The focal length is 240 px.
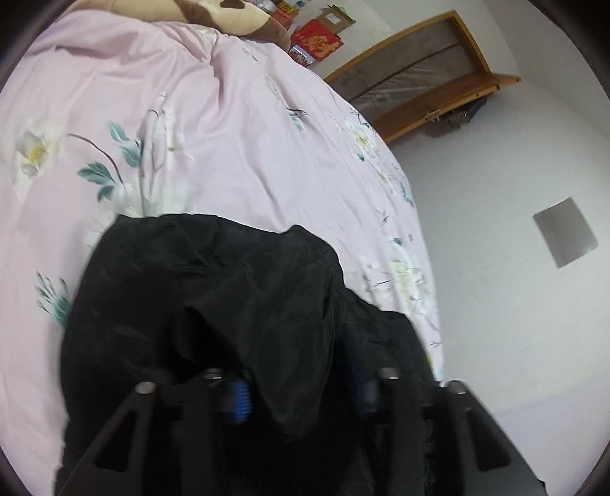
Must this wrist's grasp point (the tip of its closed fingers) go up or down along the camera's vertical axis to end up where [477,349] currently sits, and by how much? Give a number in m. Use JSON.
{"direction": "down", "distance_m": 0.392}

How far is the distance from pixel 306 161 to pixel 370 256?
21.2cm

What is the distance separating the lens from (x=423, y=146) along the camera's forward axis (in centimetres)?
179.6

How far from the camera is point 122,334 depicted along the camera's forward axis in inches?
3.99

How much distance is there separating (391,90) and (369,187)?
2387mm

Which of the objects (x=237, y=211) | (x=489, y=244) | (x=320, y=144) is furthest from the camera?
(x=489, y=244)

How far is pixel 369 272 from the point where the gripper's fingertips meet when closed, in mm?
308

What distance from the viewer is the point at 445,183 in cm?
147.4

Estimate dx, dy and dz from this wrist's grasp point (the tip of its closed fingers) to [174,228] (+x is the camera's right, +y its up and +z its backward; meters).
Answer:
(-0.089, 0.061, -0.015)

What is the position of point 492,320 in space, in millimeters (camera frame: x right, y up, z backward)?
(986, -282, -903)

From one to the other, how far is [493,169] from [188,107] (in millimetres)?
1833

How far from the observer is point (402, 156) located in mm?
1959

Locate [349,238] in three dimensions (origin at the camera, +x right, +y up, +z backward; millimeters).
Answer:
(81, 47, -400)

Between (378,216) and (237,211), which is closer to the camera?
(237,211)

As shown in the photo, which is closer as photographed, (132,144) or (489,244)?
(132,144)

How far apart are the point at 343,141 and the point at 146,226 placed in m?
0.586

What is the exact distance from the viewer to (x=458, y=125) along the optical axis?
153.7cm

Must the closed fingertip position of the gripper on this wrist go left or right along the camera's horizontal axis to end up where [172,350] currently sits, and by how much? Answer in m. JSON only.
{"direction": "left", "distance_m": 0.076}

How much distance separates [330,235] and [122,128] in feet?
1.067

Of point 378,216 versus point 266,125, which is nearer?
point 266,125

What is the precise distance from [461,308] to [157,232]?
1.372 meters

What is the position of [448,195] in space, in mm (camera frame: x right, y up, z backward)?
(1053, 510, -1413)

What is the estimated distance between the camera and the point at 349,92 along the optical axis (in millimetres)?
2064

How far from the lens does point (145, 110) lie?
18.6 centimetres

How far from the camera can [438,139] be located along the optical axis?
168.1 cm

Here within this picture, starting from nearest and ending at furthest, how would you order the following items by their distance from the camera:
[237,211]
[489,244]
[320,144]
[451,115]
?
[237,211], [320,144], [489,244], [451,115]

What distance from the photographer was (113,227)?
0.118 metres
